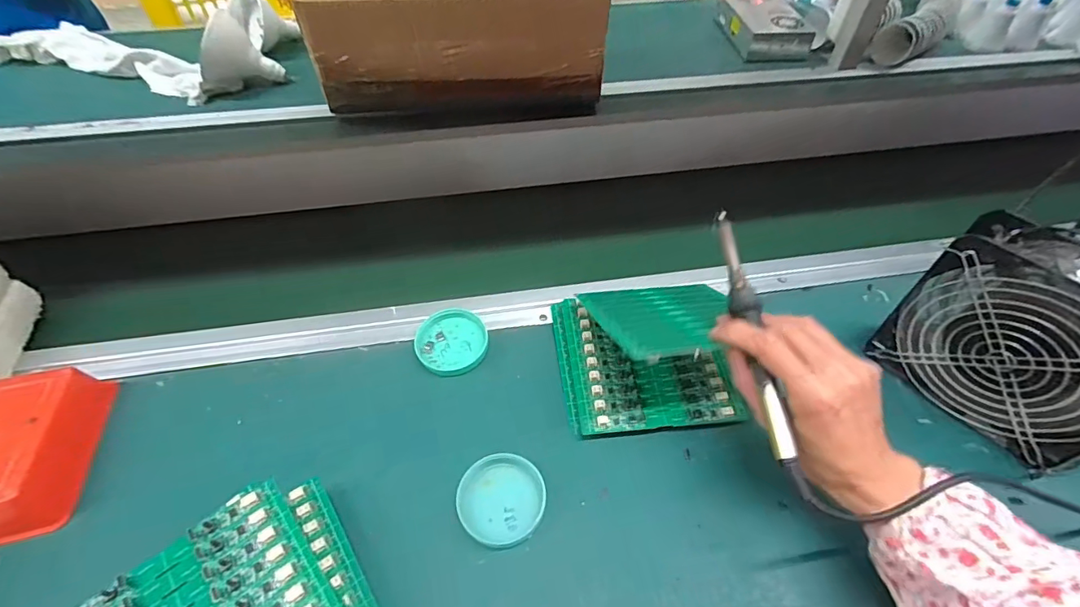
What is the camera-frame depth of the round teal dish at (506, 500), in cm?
35.8
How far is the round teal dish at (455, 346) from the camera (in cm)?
45.0
